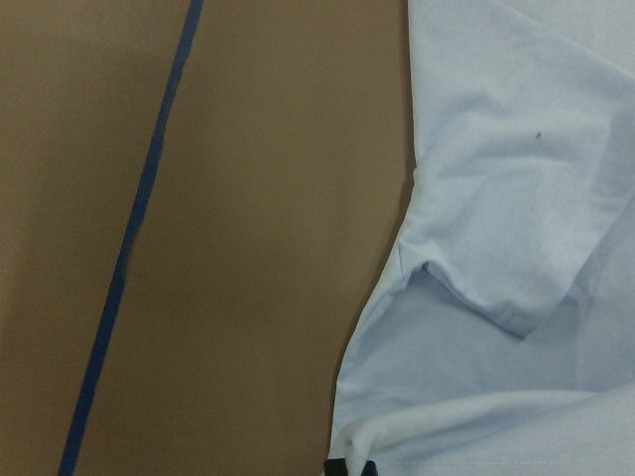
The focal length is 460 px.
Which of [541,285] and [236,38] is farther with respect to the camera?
[236,38]

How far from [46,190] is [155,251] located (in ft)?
0.30

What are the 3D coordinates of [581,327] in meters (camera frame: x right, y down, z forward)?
(0.158, 0.052, 0.276)

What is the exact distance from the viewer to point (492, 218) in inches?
11.40

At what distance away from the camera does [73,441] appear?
289 mm

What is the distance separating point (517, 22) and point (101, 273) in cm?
32.0

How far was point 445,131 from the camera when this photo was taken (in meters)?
0.30

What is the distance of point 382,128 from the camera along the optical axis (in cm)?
30.4

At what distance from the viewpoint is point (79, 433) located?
0.29 metres

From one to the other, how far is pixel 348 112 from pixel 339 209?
67 mm

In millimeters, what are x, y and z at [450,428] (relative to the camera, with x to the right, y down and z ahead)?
(65, 93, 227)

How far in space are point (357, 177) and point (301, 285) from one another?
3.11 inches

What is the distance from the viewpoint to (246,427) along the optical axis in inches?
11.12

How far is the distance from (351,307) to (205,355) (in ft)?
0.32

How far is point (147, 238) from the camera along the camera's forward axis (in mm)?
306

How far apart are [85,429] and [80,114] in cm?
21.2

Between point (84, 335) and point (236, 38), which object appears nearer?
point (84, 335)

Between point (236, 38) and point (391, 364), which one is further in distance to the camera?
point (236, 38)

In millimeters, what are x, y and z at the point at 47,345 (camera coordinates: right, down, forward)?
(-177, 68, 300)

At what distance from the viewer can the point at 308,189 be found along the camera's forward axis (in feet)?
0.99

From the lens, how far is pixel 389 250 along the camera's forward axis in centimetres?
29.2
